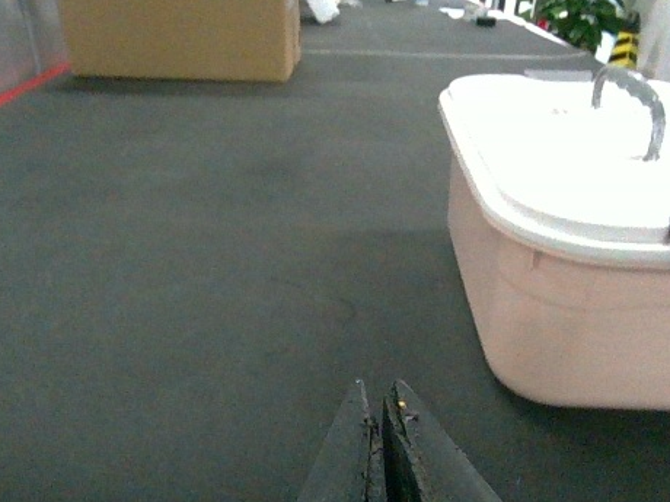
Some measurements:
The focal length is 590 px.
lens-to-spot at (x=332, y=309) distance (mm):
501
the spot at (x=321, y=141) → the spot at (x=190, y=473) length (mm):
626
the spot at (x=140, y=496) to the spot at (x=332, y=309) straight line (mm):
218
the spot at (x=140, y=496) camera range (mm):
342
